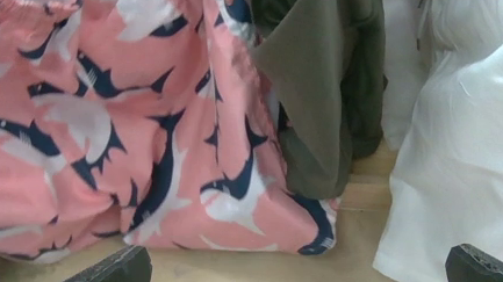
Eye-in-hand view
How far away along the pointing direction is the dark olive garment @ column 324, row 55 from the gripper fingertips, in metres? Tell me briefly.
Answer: 0.200 m.
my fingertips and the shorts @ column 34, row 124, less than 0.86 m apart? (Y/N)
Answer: Y.
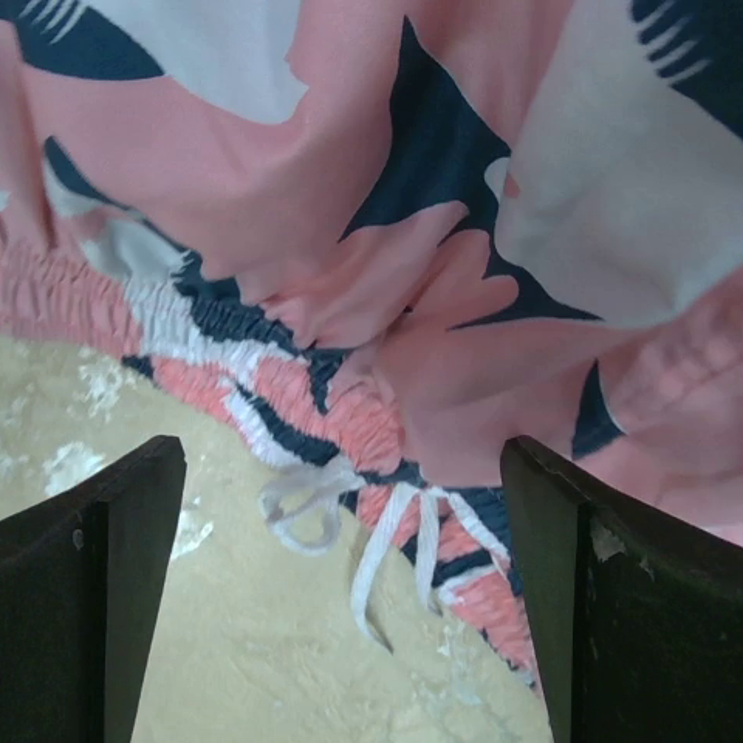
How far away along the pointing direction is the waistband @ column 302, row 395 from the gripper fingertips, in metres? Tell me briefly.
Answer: 0.036 m.
